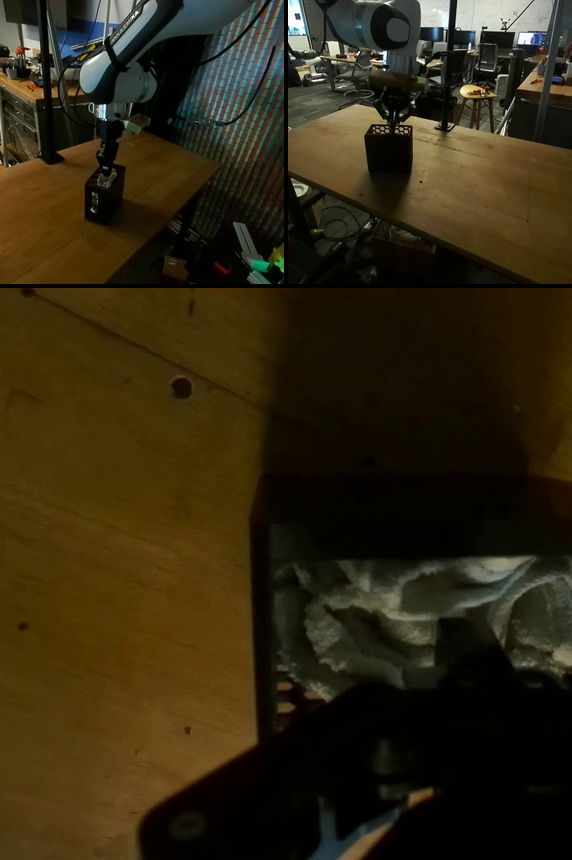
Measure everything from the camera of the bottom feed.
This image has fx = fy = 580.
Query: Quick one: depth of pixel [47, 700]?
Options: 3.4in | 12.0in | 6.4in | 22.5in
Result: 12.0in
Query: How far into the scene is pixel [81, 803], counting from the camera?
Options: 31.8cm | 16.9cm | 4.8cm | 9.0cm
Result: 31.8cm
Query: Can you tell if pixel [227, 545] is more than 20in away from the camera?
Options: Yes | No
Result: No
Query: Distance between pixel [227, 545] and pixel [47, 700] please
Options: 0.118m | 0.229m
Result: 0.118m
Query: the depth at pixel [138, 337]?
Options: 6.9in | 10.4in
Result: 10.4in
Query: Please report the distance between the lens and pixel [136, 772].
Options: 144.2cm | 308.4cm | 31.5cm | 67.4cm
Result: 31.5cm
